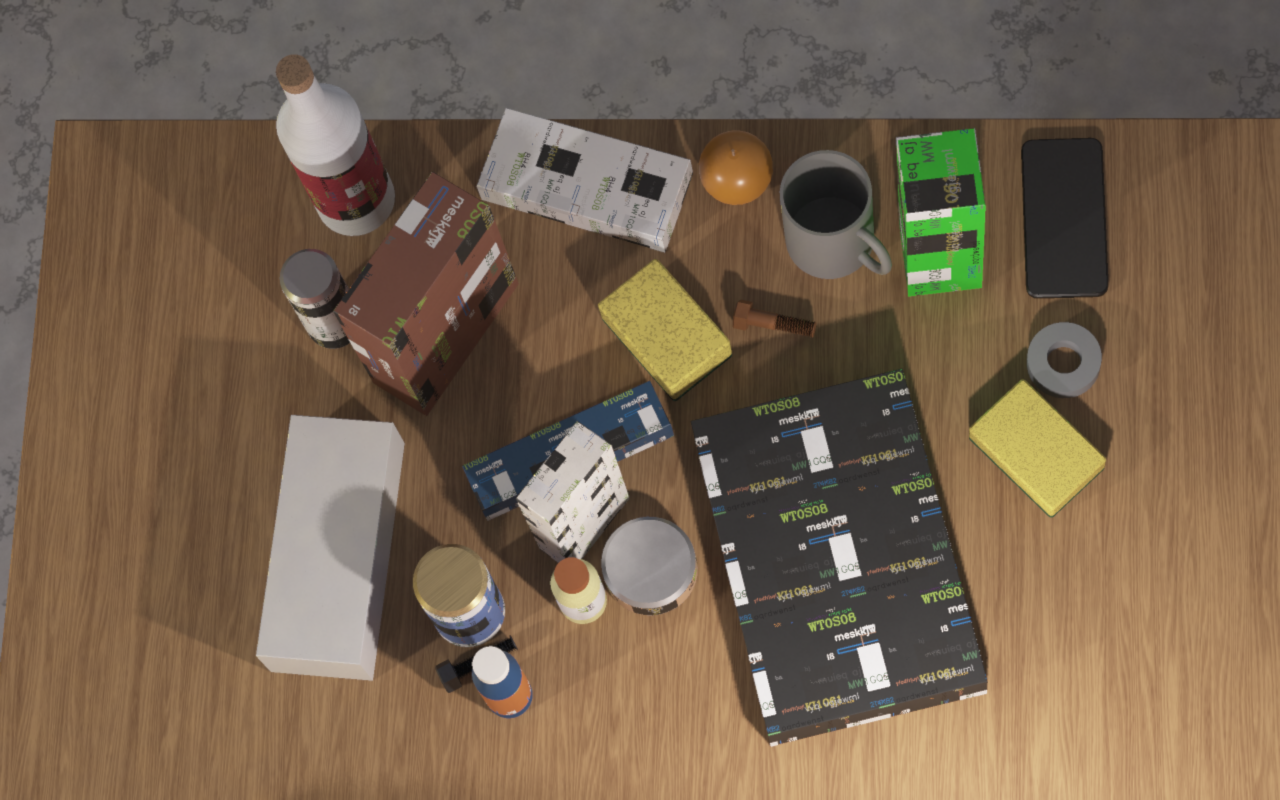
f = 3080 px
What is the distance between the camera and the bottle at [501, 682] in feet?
8.7 feet
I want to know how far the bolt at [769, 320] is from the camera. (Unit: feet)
9.3 feet
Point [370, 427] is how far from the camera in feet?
9.1 feet
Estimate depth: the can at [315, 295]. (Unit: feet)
9.1 feet
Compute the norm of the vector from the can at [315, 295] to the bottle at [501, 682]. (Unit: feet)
1.3 feet
